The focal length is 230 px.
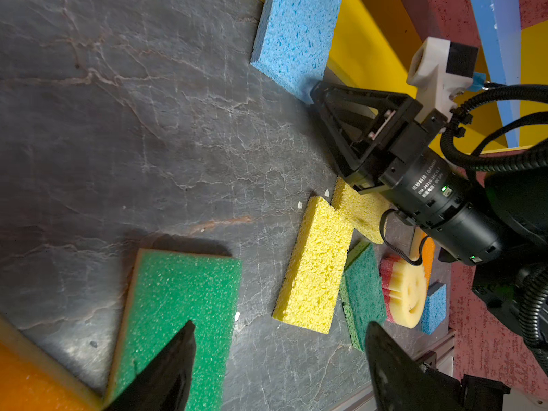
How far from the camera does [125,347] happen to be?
12.9 centimetres

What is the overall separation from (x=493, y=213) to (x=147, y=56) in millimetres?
278

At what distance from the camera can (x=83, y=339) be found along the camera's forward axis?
13.1 cm

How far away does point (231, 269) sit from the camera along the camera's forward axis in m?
0.168

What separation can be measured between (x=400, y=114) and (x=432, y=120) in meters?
0.023

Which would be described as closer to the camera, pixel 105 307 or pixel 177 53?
pixel 105 307

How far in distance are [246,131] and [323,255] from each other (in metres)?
0.139

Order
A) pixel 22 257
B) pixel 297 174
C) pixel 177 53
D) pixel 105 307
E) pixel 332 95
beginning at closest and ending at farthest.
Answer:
pixel 22 257, pixel 105 307, pixel 177 53, pixel 332 95, pixel 297 174

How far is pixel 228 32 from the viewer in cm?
18.8

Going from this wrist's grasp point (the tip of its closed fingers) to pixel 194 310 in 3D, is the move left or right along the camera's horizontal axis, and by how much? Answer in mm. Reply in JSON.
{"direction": "left", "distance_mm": 53}

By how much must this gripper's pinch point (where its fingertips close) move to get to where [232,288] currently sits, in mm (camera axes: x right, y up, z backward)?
(-32, -5, -74)

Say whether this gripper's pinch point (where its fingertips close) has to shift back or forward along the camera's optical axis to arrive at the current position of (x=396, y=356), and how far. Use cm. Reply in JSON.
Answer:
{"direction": "back", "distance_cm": 2.2}

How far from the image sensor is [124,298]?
0.143 metres

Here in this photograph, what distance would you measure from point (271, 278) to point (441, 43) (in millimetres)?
250

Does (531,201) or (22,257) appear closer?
(22,257)

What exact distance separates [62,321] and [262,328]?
14.0 cm

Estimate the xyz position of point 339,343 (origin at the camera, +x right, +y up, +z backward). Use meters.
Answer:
(0.083, -0.162, -0.291)

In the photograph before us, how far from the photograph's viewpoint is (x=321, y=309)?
24.0 centimetres

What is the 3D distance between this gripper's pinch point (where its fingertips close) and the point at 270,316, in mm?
131

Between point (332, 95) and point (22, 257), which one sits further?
point (332, 95)

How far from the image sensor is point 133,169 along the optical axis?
5.75 inches

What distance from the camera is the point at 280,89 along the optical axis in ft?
0.732

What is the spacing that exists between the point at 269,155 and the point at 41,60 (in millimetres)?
151

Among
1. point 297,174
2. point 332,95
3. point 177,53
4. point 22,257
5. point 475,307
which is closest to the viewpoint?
point 22,257

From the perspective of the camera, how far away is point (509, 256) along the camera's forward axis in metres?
0.181

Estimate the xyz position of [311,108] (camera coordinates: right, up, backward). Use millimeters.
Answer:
(41, 100, -253)

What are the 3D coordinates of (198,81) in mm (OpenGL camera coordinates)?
(-56, 85, -172)
